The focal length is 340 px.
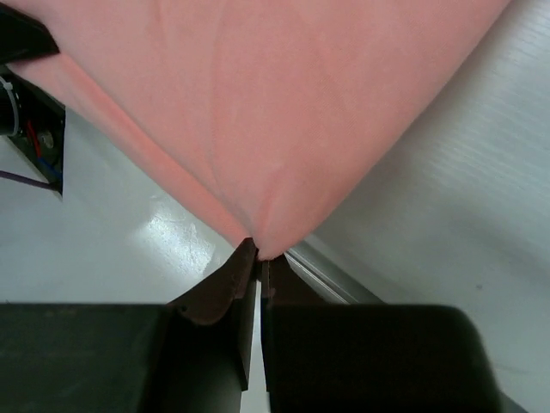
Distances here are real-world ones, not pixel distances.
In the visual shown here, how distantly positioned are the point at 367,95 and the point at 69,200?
0.369 m

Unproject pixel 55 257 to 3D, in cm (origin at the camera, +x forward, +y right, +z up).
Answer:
(45.8, -30.2, -6.3)

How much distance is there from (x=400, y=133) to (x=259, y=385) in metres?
0.224

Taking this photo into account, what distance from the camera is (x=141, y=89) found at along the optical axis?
0.619 ft

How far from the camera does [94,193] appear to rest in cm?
34.7

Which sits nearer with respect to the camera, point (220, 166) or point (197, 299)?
point (197, 299)

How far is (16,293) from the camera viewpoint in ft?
2.012

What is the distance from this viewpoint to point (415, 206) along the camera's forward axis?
17.0cm

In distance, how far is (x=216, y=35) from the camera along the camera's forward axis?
0.171m

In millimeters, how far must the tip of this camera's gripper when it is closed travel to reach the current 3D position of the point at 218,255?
121

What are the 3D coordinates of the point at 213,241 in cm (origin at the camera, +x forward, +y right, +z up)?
(26.2, -4.8, -2.3)

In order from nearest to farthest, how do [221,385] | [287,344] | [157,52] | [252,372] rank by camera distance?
[287,344] < [221,385] < [157,52] < [252,372]

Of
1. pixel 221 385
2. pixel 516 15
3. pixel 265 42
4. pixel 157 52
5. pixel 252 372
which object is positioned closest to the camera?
pixel 221 385

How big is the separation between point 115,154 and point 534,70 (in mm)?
303

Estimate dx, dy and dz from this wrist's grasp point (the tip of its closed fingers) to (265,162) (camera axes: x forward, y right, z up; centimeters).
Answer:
(1.0, 0.1, 4.0)

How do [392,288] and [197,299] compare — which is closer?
[197,299]

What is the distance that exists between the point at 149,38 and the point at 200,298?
0.163 metres

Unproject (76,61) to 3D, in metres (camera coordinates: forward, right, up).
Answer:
(0.199, -0.119, 0.090)

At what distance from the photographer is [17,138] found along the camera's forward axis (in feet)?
1.326

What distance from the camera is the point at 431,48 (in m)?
0.135

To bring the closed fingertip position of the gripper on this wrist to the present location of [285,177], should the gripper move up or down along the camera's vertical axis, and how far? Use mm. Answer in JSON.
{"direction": "up", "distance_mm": 32}

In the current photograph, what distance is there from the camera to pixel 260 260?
0.129 m

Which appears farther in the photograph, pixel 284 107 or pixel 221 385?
pixel 284 107

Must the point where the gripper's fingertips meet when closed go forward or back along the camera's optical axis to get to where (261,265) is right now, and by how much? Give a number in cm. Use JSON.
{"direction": "back", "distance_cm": 2.2}

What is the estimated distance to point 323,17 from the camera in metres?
0.149

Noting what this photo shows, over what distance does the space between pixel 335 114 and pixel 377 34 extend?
0.036m
